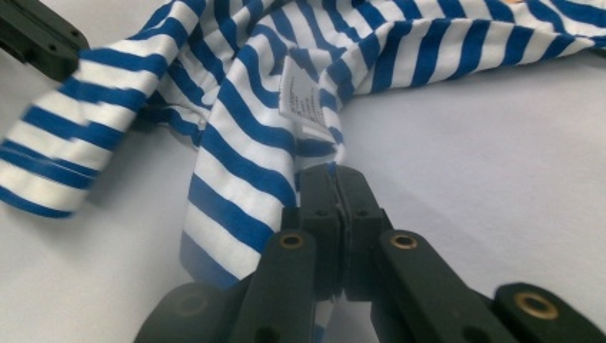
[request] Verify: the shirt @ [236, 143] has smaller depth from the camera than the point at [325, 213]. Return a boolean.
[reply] False
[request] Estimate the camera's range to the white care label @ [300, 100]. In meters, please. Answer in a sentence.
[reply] Measured from the camera, the white care label @ [300, 100] is 0.111 m away.
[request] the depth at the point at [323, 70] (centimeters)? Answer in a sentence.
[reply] From the viewpoint of this photo, the point at [323, 70] is 14.1 cm away.
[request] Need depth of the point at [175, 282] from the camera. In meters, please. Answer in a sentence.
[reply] The distance between the lens and the point at [175, 282] is 0.122 m.
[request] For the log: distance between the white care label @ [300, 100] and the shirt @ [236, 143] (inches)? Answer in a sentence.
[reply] The Euclidean distance from the white care label @ [300, 100] to the shirt @ [236, 143] measures 1.1 in.
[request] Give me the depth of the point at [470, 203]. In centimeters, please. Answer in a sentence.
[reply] The point at [470, 203] has a depth from the camera of 12.1 cm.
